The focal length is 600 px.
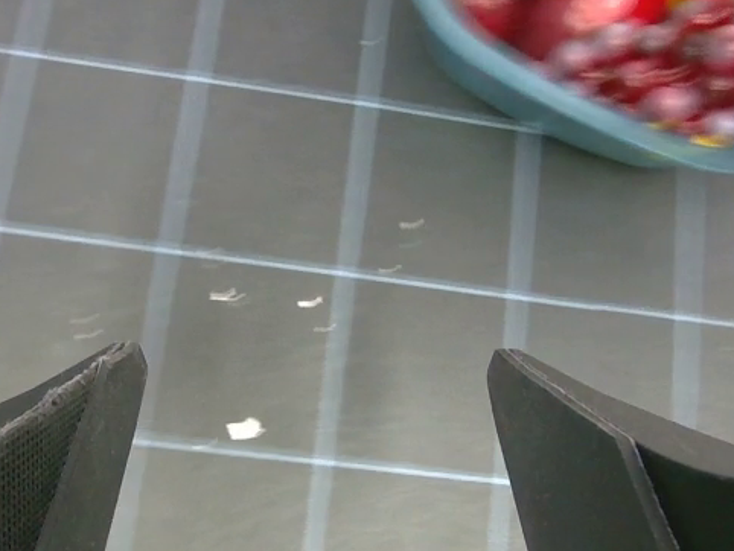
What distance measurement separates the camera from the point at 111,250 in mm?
332

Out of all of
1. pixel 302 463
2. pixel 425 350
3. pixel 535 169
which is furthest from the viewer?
pixel 535 169

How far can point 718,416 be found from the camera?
370 mm

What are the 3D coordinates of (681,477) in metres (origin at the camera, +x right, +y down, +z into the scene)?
(0.038, 0.024, 0.073)

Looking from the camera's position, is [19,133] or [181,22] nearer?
[19,133]

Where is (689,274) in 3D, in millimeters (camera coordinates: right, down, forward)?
(200, 0, 383)

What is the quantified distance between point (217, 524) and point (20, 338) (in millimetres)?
149

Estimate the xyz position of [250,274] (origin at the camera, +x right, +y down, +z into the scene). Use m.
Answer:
(-0.067, 0.000, 0.342)

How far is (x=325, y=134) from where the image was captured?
1.192 feet

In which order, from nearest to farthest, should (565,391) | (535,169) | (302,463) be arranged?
(565,391) → (302,463) → (535,169)

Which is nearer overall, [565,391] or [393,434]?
[565,391]

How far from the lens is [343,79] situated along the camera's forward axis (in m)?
0.371

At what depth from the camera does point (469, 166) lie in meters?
0.374

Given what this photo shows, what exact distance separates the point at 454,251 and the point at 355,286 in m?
0.064

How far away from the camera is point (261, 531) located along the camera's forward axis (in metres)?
0.318

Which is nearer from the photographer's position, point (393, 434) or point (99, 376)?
point (99, 376)

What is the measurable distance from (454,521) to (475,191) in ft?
0.636

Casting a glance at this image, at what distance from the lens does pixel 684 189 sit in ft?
1.290

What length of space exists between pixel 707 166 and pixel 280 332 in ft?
0.774

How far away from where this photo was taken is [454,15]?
30.6 cm

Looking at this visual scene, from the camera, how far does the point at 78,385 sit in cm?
11.4

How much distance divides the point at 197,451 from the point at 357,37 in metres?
0.267

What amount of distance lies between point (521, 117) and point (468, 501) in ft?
0.756
